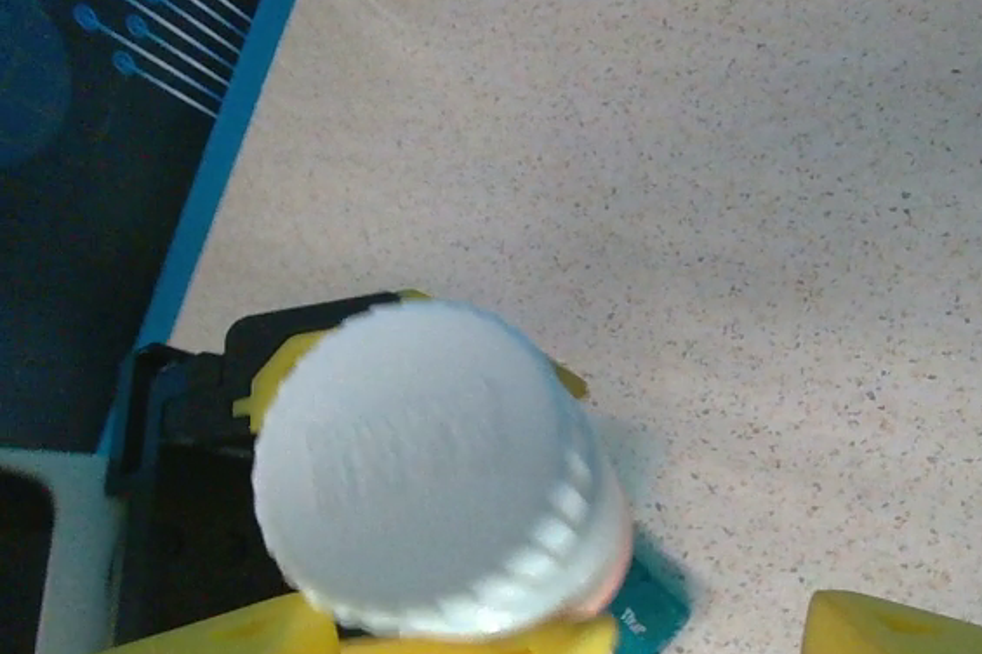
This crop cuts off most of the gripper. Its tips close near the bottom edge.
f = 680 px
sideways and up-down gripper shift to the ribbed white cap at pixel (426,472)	Left 1.7 cm, up 2.7 cm
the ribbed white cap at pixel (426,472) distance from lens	8.0 cm
